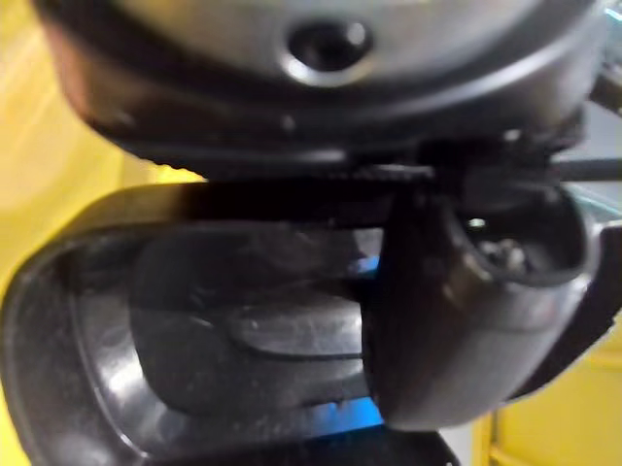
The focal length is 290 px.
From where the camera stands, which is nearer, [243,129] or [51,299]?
[243,129]

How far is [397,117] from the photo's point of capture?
0.046m

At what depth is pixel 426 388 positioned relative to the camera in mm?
67

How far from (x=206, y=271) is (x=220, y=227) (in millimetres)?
32

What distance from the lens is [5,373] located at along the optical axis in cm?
7.8

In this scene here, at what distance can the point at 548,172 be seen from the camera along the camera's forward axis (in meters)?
0.048

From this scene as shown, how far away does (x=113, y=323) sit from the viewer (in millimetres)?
102

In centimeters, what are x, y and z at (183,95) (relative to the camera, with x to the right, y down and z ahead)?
(-2.2, -2.4, 4.5)

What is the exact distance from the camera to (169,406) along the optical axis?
0.114 m

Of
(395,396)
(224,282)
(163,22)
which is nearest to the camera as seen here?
(163,22)

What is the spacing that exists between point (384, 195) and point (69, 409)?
0.121m

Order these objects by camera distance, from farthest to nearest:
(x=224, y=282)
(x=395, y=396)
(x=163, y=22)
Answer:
(x=224, y=282)
(x=395, y=396)
(x=163, y=22)

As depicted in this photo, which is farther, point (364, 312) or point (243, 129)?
point (364, 312)

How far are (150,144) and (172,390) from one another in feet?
0.328

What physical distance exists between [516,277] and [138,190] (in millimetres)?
90

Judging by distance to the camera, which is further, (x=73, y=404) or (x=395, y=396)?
(x=73, y=404)

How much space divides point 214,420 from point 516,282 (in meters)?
0.120

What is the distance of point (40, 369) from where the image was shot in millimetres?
86

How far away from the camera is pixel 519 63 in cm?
4.0

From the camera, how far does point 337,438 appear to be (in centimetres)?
12.0

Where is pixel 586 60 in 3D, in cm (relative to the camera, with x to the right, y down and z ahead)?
(3.7, -2.6, 4.0)

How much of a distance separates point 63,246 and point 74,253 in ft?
0.041

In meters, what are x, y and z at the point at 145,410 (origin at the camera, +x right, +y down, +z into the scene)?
(-0.068, 0.061, 0.111)
